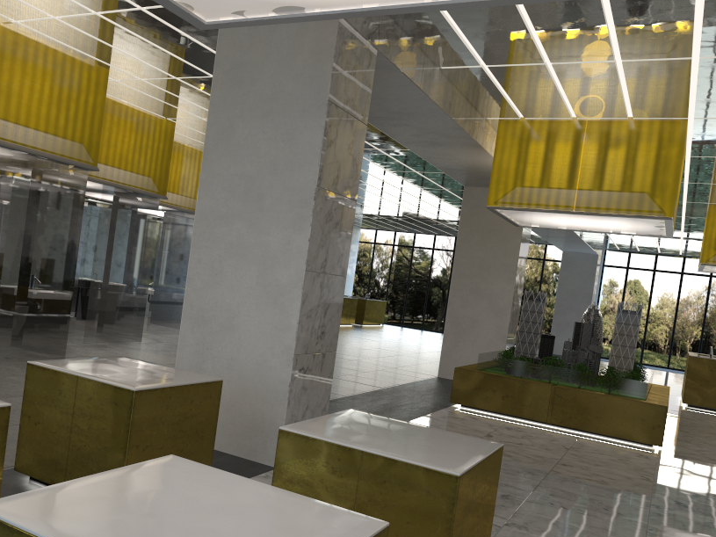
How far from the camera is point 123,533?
2896mm

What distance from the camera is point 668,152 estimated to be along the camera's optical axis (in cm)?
1544

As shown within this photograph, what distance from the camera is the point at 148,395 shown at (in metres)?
6.29

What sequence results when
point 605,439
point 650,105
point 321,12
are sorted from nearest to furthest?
point 321,12 < point 650,105 < point 605,439

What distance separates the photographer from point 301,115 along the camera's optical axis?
9126 millimetres

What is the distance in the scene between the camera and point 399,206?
34635mm

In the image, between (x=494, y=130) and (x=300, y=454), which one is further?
(x=494, y=130)

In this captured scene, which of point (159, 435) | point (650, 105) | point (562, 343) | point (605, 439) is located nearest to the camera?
point (159, 435)

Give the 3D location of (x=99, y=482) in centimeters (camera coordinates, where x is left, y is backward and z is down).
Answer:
(123, -346, 105)

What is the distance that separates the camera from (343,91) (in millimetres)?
9440

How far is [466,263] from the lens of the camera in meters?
22.4

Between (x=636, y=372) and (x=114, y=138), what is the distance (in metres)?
12.5

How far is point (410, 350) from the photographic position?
101 feet

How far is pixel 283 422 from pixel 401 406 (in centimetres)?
693

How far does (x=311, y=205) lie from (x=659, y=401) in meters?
9.96

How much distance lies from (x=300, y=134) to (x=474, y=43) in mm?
3743

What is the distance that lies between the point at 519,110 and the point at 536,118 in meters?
0.74

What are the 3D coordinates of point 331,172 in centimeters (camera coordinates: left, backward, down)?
(32, -938, -116)

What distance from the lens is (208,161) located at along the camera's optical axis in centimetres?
952

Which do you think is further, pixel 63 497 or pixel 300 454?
pixel 300 454

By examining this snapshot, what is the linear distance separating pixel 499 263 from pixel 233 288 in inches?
545

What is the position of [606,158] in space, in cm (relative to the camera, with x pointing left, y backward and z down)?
(-438, -1575, -202)

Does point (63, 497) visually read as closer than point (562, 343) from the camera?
Yes
